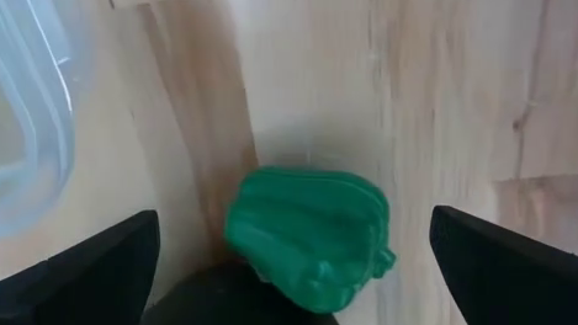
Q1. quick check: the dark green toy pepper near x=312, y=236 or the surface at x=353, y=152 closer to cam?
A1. dark green toy pepper near x=312, y=236

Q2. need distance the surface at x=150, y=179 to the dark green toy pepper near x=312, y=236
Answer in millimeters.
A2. 72

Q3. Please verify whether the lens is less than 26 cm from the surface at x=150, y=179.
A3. yes

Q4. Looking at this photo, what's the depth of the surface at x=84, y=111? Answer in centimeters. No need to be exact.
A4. 14

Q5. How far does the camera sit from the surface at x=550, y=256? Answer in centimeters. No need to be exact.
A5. 8

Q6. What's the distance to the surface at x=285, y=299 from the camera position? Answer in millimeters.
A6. 147

